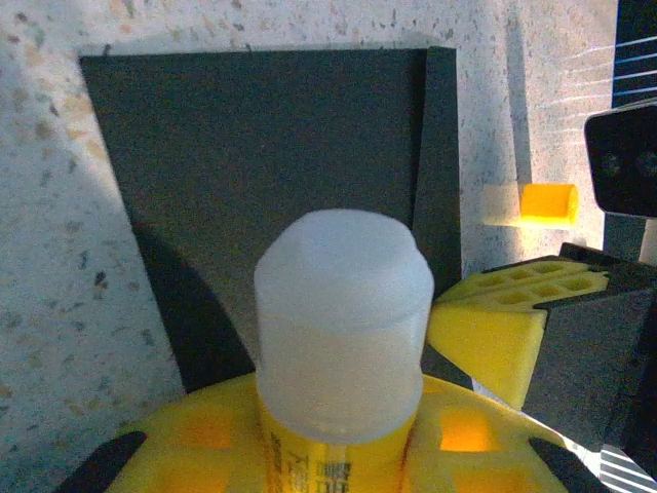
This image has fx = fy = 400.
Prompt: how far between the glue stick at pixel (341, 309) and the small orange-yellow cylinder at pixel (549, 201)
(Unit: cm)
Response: The distance is about 21.7 cm.

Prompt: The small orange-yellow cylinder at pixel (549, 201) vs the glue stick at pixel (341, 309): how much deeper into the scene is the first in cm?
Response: It's 17.6 cm farther away.

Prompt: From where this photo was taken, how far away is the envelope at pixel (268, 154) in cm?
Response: It's 9.1 cm away.

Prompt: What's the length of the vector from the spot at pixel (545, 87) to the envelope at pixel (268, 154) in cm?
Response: Looks like 23.3 cm.

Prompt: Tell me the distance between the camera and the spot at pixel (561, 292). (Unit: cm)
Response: 13.6 cm from the camera.

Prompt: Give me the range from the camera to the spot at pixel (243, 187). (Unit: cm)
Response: 8.7 cm or so.

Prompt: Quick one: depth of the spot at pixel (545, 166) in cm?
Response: It's roughly 26.2 cm from the lens.

